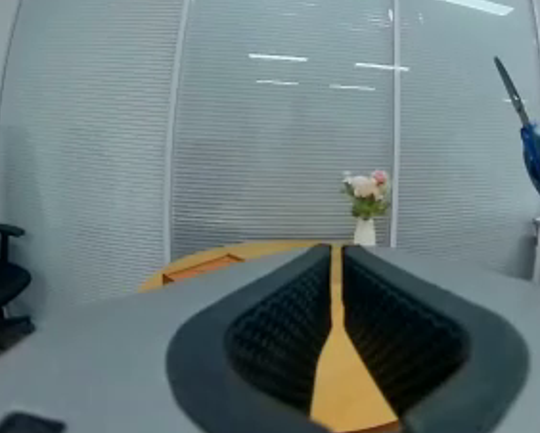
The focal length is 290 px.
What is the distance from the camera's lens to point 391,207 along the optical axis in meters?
1.397

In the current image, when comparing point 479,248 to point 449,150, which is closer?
point 449,150

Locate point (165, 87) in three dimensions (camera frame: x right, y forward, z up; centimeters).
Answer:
(-52.2, 127.9, 58.2)

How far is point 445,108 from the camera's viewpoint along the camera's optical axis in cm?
126.8

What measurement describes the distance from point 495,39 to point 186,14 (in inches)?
70.21

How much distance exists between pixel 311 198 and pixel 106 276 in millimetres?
1135

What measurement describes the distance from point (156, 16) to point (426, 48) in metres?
1.439

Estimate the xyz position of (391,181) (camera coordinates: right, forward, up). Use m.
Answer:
(0.600, 1.367, 0.152)

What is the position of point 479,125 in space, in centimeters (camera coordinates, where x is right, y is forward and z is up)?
(115.7, 129.0, 42.9)

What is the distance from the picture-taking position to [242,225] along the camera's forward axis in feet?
4.740

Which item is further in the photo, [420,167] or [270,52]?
[420,167]

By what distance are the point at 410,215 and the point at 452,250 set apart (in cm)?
35.4

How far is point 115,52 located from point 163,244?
0.973 metres

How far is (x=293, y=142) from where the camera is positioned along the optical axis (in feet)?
4.379

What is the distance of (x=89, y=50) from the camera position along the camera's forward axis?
1.235 m

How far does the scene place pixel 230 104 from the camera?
129.6cm

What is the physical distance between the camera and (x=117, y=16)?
3.891ft

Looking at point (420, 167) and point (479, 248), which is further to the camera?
point (479, 248)

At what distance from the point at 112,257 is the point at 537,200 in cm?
246.0

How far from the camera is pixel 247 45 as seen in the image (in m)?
1.216

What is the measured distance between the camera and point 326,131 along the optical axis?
1.316 metres
